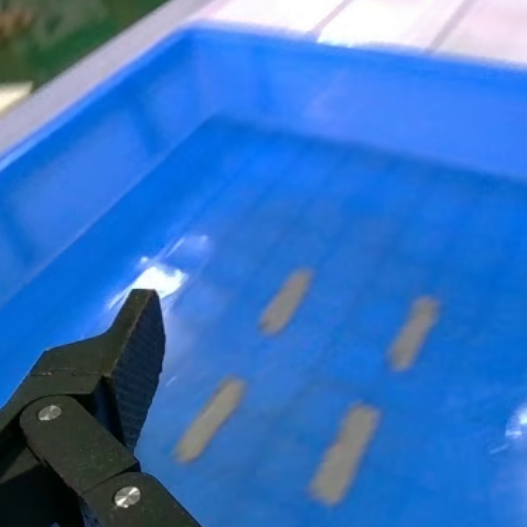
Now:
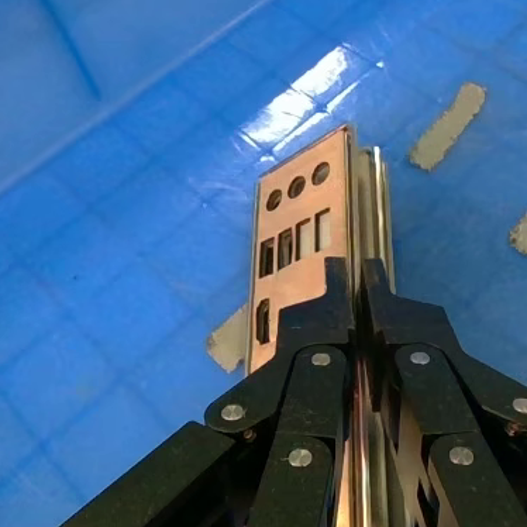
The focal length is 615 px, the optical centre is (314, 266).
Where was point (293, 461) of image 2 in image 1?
on the gripper
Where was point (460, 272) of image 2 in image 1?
hidden
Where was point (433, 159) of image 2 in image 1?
hidden
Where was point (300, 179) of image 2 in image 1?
out of view
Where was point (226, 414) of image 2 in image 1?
on the gripper
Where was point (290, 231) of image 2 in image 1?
out of view
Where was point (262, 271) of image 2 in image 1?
out of view
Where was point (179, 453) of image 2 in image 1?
on the gripper
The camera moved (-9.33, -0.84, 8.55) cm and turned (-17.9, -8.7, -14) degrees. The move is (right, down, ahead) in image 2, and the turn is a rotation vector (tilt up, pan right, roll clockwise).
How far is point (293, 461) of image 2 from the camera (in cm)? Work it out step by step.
In image 1: it moves with the camera, so can't triangulate
Estimated depth ≈ 9.0 cm
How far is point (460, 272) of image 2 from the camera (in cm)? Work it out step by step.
In image 1: hidden, so can't triangulate
Estimated depth ≈ 20.4 cm
